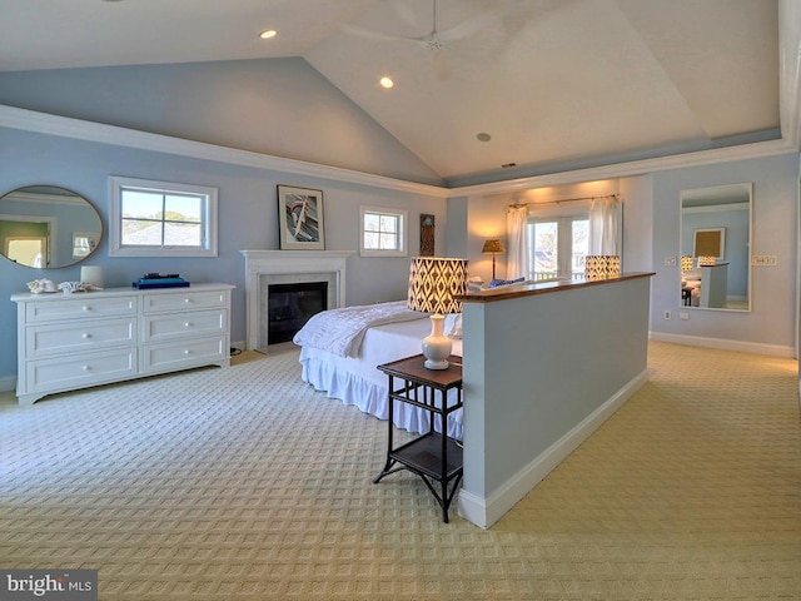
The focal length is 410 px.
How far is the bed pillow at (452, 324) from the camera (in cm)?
296.9
